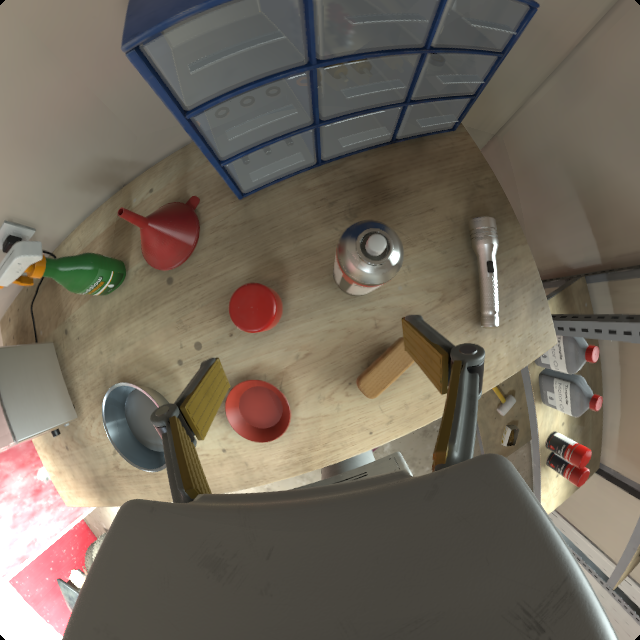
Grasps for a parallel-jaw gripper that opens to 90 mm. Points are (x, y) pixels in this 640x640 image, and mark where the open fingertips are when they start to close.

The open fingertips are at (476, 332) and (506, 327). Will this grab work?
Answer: No

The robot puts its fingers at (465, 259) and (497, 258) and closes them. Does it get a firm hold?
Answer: Yes

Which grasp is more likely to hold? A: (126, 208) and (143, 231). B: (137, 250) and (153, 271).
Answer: A

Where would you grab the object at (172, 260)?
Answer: [[134, 232], [144, 208]]

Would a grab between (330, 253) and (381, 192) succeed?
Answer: No

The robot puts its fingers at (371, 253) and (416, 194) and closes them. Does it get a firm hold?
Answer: No

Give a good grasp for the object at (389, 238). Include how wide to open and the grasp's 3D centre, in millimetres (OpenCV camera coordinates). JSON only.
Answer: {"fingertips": [[344, 289], [389, 217]], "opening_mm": 83, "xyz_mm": [44, -62, 240]}

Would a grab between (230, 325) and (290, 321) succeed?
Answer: Yes

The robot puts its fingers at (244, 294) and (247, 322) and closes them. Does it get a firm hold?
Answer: No

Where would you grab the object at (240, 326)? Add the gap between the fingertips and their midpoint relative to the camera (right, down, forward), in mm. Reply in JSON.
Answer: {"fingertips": [[255, 338], [262, 277]], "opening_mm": 84, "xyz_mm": [-83, -16, 360]}

